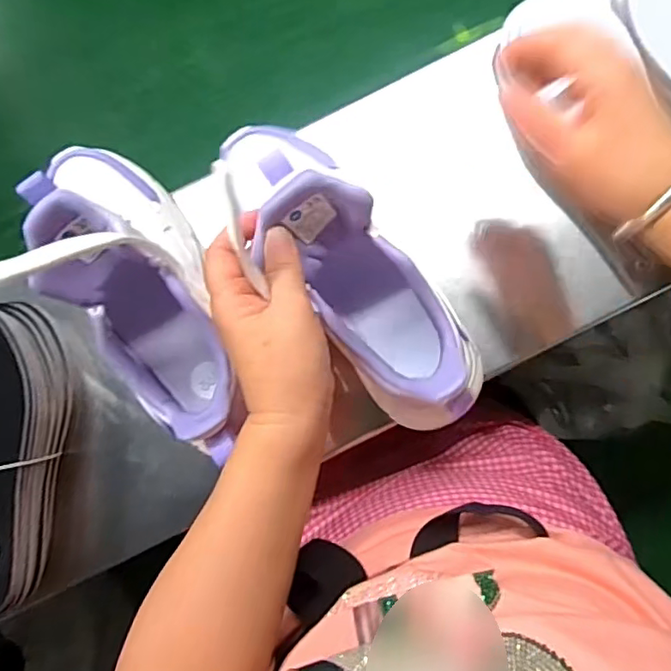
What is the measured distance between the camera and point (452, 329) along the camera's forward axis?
0.351 metres

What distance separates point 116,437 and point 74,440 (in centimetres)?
3.2

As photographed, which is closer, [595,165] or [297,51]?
[595,165]

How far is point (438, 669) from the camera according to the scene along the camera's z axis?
0.762 ft

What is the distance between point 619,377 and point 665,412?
98mm

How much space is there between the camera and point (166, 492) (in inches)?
18.18

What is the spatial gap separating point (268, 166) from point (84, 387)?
247 millimetres

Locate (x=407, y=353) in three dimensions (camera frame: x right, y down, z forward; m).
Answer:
(0.054, 0.014, 0.423)

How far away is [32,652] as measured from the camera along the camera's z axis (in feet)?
3.169

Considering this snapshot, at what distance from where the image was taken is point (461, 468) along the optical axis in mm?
450

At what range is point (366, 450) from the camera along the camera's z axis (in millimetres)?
504

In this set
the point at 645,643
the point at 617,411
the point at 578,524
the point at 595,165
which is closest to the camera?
the point at 645,643

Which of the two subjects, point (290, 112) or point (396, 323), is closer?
point (396, 323)

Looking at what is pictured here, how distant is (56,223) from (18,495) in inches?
7.51

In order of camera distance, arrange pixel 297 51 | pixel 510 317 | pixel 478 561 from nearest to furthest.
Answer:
pixel 478 561
pixel 297 51
pixel 510 317

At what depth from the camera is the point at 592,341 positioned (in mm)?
1028

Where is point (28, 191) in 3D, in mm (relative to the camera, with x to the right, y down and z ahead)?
(-165, -76, 336)

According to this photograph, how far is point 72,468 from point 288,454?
24.4cm

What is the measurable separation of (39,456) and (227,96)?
31.9 cm

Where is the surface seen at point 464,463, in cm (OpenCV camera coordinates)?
(10.4, 10.4, 45.5)

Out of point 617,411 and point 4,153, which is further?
point 617,411

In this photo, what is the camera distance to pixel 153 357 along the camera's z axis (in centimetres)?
42.5

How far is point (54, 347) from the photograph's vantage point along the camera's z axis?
0.456m
